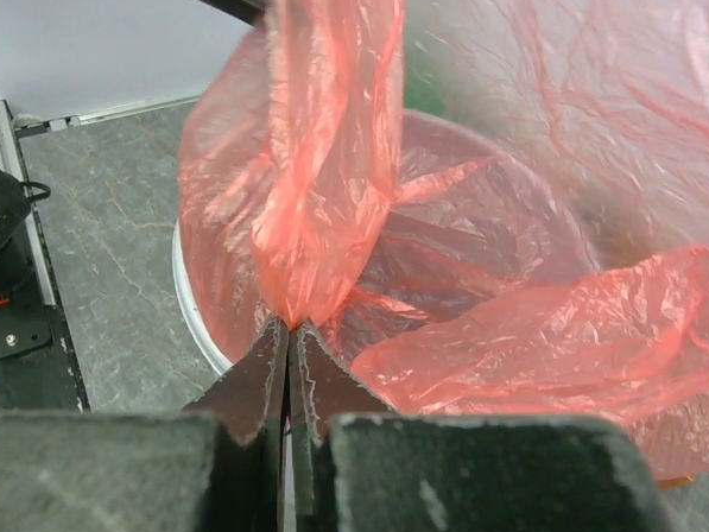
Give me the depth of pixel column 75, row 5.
62.6 centimetres
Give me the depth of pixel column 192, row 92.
75.9 centimetres
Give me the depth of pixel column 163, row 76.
77.4 centimetres
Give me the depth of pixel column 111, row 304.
52.4 centimetres
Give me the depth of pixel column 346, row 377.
9.5 centimetres
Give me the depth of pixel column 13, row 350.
46.5 centimetres
